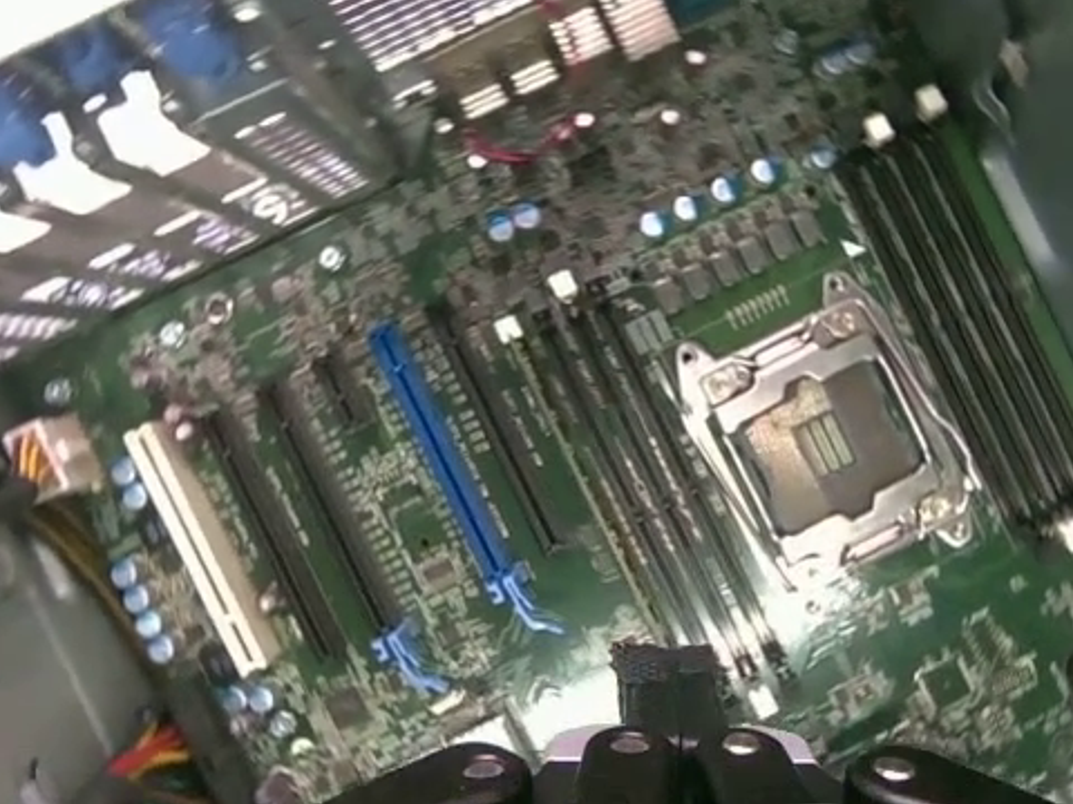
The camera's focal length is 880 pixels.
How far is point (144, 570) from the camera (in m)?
0.289
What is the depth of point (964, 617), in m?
0.302
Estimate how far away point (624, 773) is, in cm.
9.3
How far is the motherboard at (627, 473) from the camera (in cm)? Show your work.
Real span ≈ 31.9 cm
Opposite edges: (172, 682), (1034, 288)
Apparent span = √((1034 − 172)² + (682 − 288)²) = 948 px
Distance from the camera = focal length × real span / apparent span = 880 × 31.9 / 948 = 29.6 cm
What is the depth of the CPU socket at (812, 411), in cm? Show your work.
Real span ≈ 8.2 cm
Opposite edges: (775, 332), (880, 552)
Apparent span = √((880 − 775)² + (552 − 332)²) = 244 px
Distance from the camera = focal length × real span / apparent span = 880 × 8.2 / 244 = 29.6 cm
